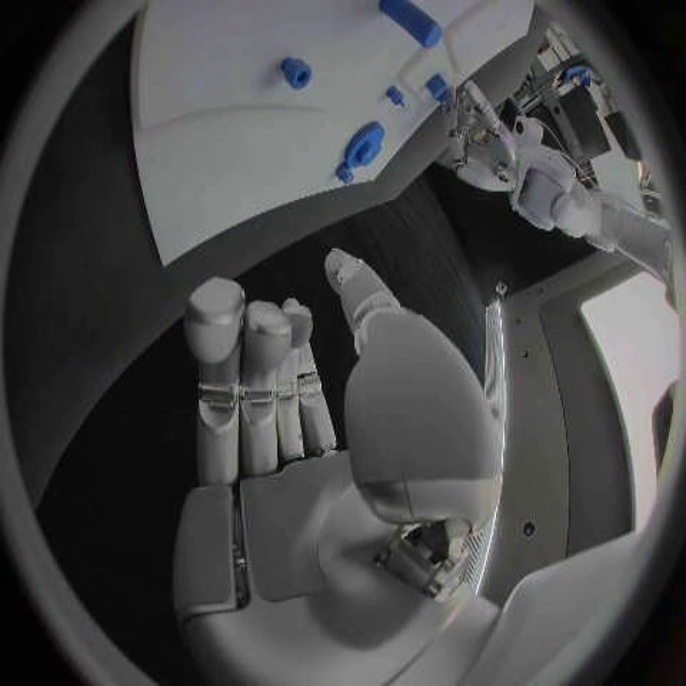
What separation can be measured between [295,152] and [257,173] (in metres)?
0.039

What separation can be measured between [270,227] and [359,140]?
154mm

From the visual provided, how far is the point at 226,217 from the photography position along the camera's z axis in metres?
0.150

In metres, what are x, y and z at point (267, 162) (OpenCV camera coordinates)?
(-0.060, -0.124, 0.131)

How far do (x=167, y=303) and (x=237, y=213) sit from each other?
12.6cm

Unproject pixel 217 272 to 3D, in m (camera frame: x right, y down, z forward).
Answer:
(-0.164, -0.077, 0.225)

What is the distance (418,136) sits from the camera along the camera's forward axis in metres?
0.287

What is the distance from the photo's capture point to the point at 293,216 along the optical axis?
0.899 ft

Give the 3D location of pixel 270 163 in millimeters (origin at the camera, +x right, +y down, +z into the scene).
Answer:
(-59, -126, 135)

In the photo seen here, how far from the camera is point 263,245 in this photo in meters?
0.272

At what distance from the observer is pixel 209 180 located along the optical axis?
102mm

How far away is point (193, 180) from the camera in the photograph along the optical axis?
0.089 meters

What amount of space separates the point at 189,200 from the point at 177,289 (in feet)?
0.388

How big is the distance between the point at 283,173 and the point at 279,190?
0.021 metres

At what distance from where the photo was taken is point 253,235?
0.758 feet

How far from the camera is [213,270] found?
0.216 m

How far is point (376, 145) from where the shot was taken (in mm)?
190
